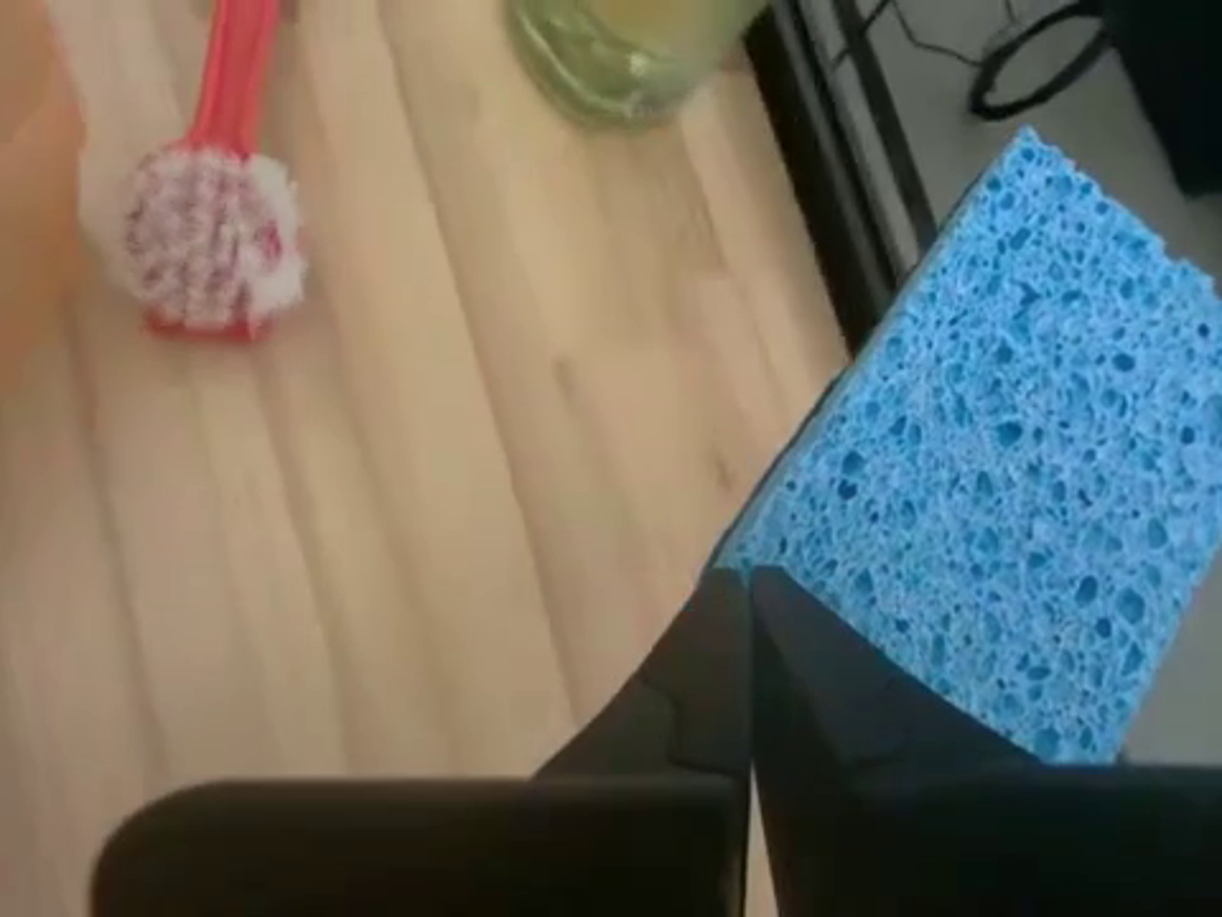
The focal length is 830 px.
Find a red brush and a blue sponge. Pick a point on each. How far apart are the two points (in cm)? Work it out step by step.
Red brush: at (210, 217), depth ≈ 17.5 cm
Blue sponge: at (996, 497), depth ≈ 11.6 cm
Gap in the image plane ≈ 15.5 cm
Depth gap = 17.5 - 11.6 = 5.9 cm
Straight-line distance = sqrt(gap in the image plane^2 + depth gap^2) = sqrt(15.5^2 + 5.9^2) = 16.6 cm
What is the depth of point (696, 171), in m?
0.275
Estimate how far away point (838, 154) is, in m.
0.285
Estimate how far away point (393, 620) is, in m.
0.201
